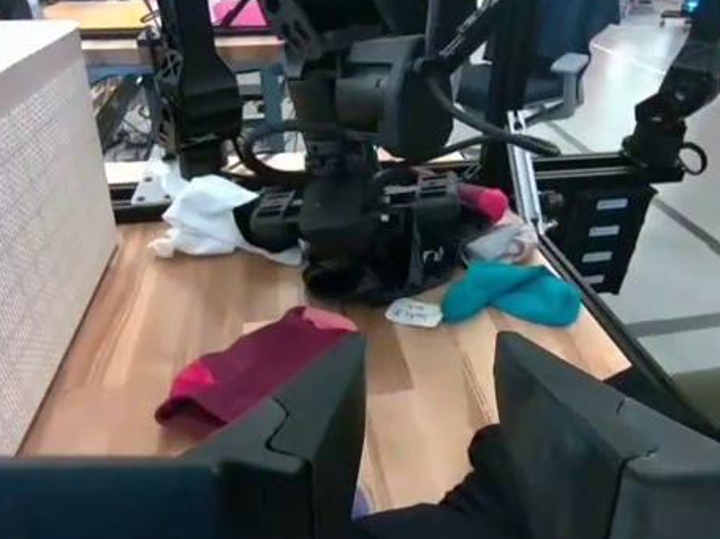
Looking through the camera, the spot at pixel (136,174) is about 681 millimeters away.
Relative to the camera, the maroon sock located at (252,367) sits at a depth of 397 millimeters.
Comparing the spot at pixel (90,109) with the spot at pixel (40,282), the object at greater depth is the spot at pixel (90,109).
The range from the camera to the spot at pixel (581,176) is 676 millimeters.
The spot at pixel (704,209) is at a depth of 2569 millimeters.
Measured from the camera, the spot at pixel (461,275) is 499 millimeters away.
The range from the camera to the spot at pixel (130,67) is 1430 millimeters.
